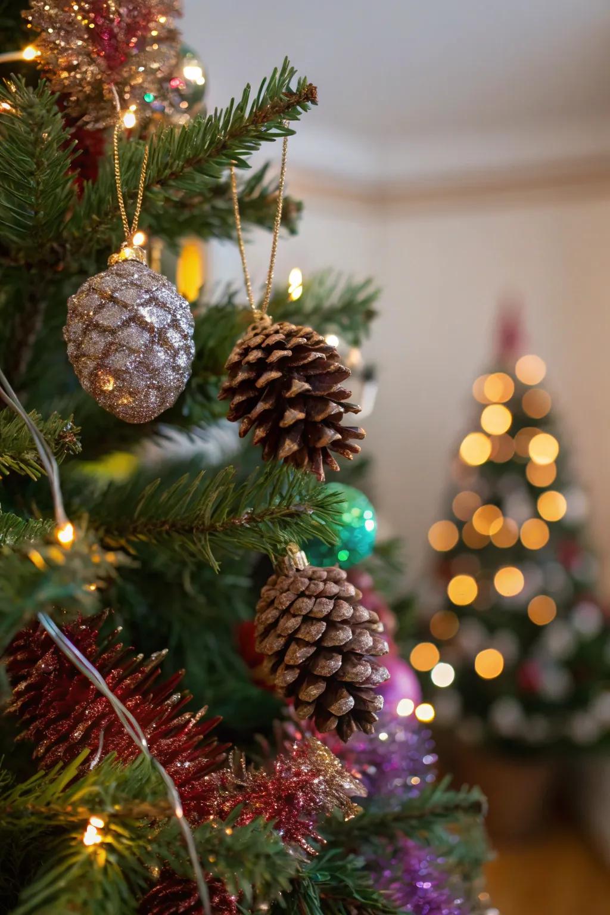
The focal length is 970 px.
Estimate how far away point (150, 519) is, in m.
0.379
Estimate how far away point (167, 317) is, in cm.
35.4
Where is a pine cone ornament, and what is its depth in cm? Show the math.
Pixel: (323, 648)
Opposite edges: (288, 571), (360, 730)
Apparent size = sqrt((360 - 288)**2 + (730 - 571)**2) = 175 px
Physical size ~ 6.3 cm
Distance from the camera = focal length * physical size / apparent size = 970 * 6.3 / 175 = 34.9 cm
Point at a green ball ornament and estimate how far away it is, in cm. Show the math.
Pixel: (348, 532)
Opposite edges: (333, 565), (363, 493)
Apparent size = sqrt((363 - 333)**2 + (565 - 493)**2) = 78 px
Physical size ~ 3.4 cm
Distance from the camera = focal length * physical size / apparent size = 970 * 3.4 / 78 = 42.3 cm
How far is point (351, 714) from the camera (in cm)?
34.5
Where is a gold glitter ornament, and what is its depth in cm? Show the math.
Pixel: (129, 329)
Opposite edges: (118, 106), (134, 422)
Apparent size = sqrt((134 - 118)**2 + (422 - 106)**2) = 316 px
Physical size ~ 11.5 cm
Distance from the camera = focal length * physical size / apparent size = 970 * 11.5 / 316 = 35.3 cm
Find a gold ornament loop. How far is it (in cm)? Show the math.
Pixel: (274, 235)
Opposite edges: (254, 316), (285, 136)
Apparent size = sqrt((285 - 254)**2 + (316 - 136)**2) = 183 px
Physical size ~ 7.4 cm
Distance from the camera = focal length * physical size / apparent size = 970 * 7.4 / 183 = 39.2 cm
